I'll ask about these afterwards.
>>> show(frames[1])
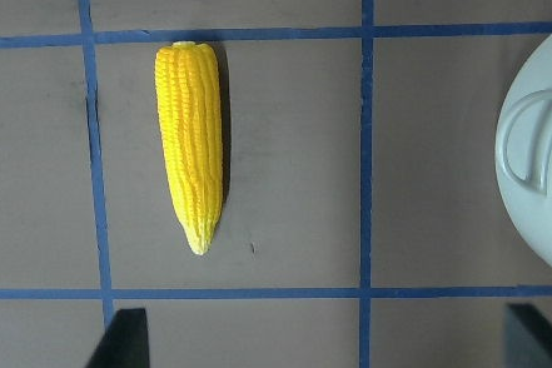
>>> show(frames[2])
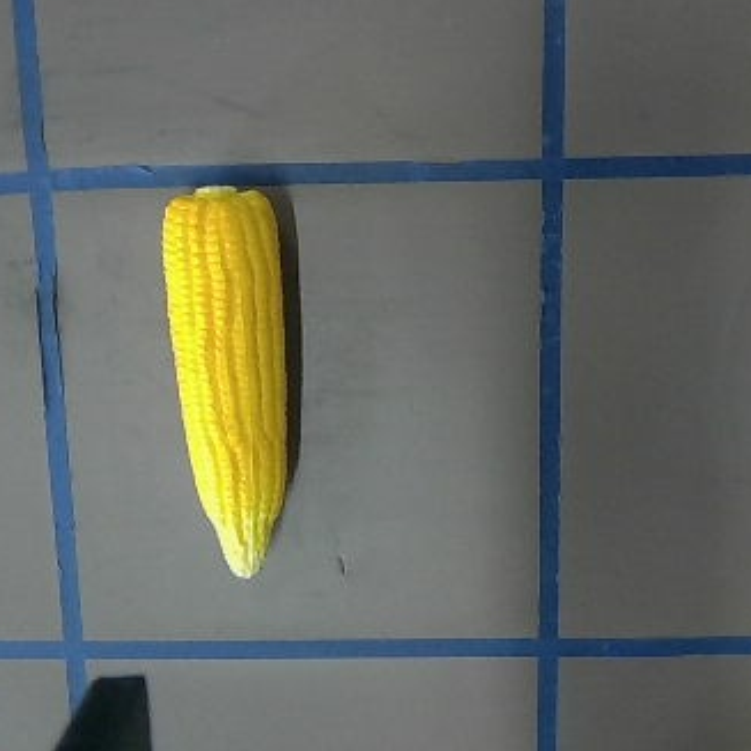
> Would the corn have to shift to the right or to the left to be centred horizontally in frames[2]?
Right
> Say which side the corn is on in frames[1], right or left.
Left
